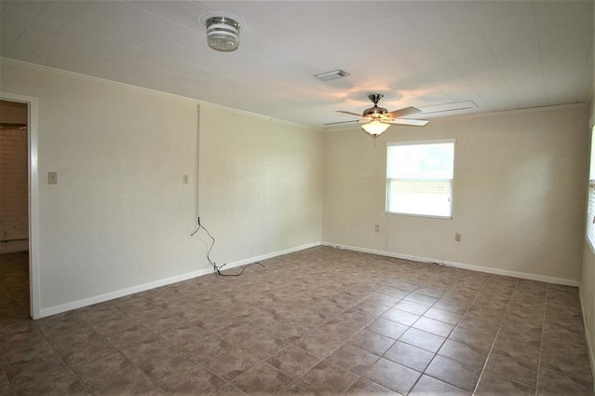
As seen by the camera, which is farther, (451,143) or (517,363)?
(451,143)

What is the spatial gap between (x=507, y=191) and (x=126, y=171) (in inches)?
204

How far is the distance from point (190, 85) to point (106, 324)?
259cm

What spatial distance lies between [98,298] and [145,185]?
1.35 metres

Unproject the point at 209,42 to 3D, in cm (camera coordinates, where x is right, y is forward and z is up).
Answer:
(-60, 217, 105)

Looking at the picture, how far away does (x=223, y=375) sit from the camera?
2.26m

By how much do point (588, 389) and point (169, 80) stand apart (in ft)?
14.4

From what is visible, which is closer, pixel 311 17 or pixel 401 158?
pixel 311 17

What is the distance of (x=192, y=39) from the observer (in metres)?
2.42

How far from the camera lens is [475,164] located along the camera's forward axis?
5008mm

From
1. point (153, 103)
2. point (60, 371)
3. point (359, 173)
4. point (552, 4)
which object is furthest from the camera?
point (359, 173)

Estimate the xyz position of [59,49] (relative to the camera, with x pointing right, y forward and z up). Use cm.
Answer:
(-197, 265, 122)

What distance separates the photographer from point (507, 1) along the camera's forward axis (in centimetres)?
184

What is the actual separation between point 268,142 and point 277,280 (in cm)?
237

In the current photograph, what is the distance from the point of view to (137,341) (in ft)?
8.89

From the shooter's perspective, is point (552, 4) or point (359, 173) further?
point (359, 173)

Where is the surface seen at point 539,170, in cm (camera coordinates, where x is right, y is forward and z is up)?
(337, 450, 38)

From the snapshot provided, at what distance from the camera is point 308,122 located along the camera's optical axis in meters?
5.91

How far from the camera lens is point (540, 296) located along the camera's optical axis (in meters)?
3.89

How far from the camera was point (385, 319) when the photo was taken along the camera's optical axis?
3.23 m

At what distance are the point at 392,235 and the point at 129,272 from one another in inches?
167

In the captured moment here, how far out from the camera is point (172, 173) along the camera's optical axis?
4157 millimetres

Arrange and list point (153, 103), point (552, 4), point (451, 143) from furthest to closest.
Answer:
point (451, 143) > point (153, 103) > point (552, 4)
